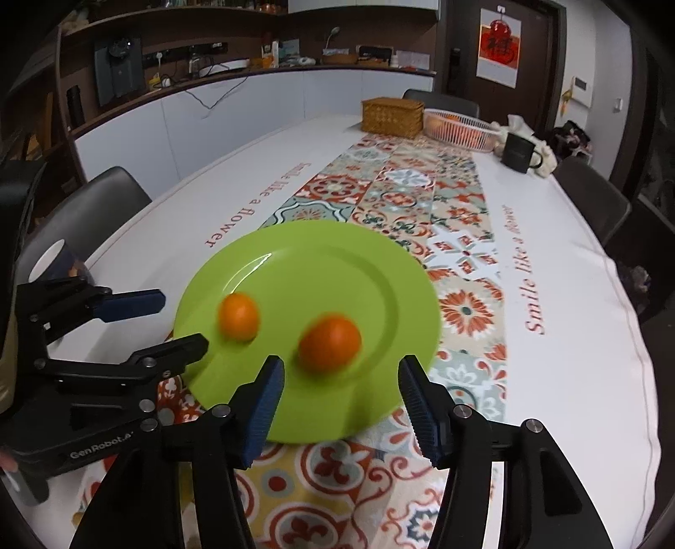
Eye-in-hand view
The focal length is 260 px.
(1) hey which is further back, the surface at 349,508 or the surface at 158,168
Return JSON.
Solution: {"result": "surface at 158,168"}
(2) hey which is further back, the surface at 381,323 or the surface at 446,196
Return JSON.
Solution: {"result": "surface at 446,196"}
(3) hey which is further back, the surface at 174,307 or the surface at 292,413
Return JSON.
Solution: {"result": "surface at 174,307"}
(4) i need the depth for the surface at 271,363
[centimeters] Return JSON.
Solution: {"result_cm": 10.9}
(5) Not the pixel distance, the real one: how far is the surface at 446,196 from the surface at 158,168, in centimeters? Return JSON.
Solution: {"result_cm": 102.3}
(6) What is the true 3D distance from the surface at 174,307 to the surface at 381,323, in centimeters? Return JSON.
Solution: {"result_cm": 19.8}
